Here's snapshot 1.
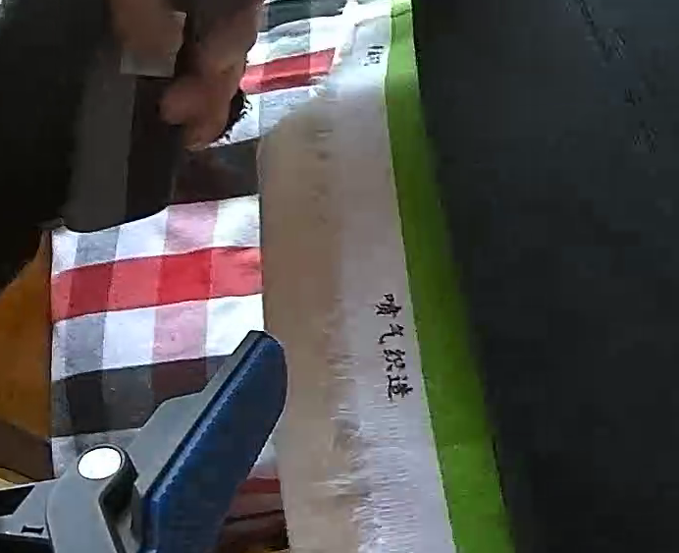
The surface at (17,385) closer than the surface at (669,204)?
No.

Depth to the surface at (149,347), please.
About 15.6 in.

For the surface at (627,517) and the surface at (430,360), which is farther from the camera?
The surface at (430,360).

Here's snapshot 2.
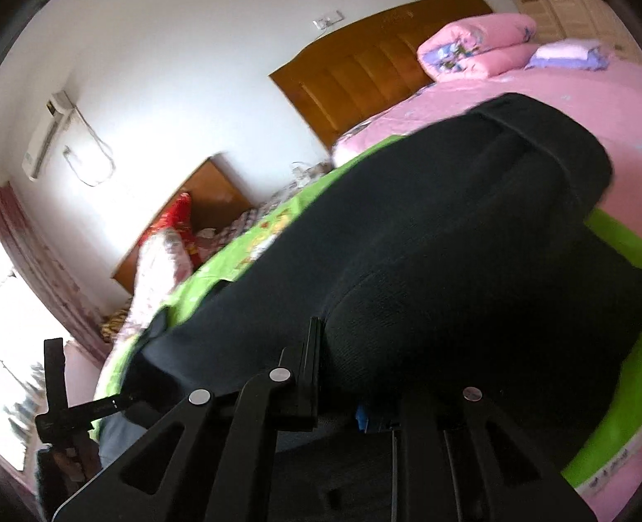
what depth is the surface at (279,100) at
About 52.9 in.

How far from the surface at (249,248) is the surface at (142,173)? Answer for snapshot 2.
About 63.9 in.

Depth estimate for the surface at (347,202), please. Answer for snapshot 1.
About 6.2 in.

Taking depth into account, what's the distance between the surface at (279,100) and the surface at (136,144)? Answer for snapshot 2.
About 41.7 in.

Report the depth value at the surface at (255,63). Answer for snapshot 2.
About 47.0 in.

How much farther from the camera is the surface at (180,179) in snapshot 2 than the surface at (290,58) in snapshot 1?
41.4 in.

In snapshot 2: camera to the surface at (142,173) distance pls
About 56.4 in.

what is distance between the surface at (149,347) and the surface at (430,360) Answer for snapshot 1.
About 12.0 in.

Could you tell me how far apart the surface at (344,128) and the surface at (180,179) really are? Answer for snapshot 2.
About 44.7 in.

